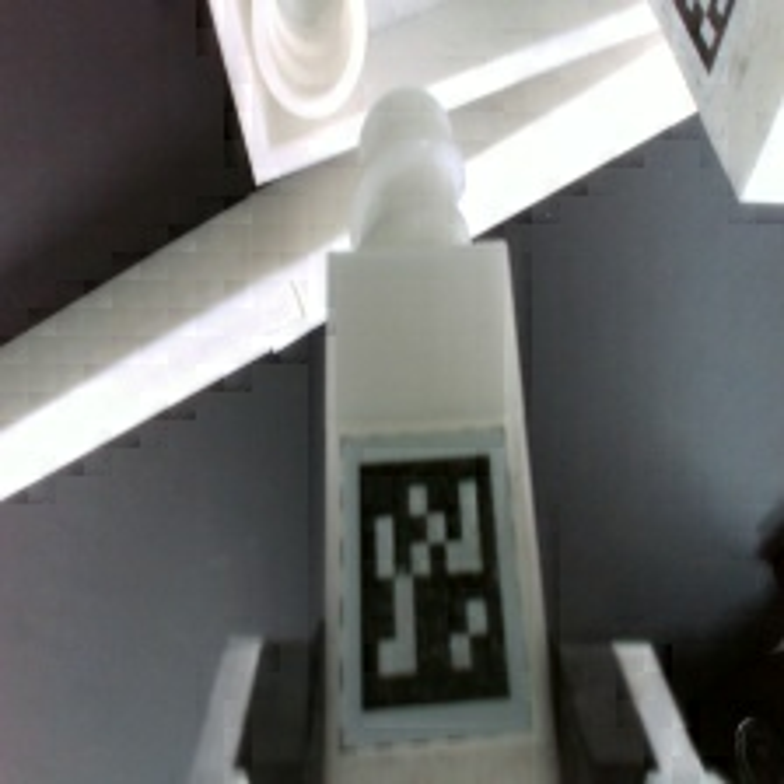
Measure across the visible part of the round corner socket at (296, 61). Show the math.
Actual size ≈ 3.1 cm
Endpoints: (257, 61), (362, 61)
Size in pixels = 362 - 257 = 105 px
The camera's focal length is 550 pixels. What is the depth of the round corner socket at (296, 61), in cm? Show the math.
Depth = focal length × actual size / size in pixels = 550 × 3.1 / 105 = 16.2 cm
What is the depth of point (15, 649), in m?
0.338
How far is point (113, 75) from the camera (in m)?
0.191
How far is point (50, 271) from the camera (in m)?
0.222
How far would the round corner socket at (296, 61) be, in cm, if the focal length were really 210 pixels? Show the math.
Depth = focal length × actual size / size in pixels = 210 × 3.1 / 105 = 6.2 cm
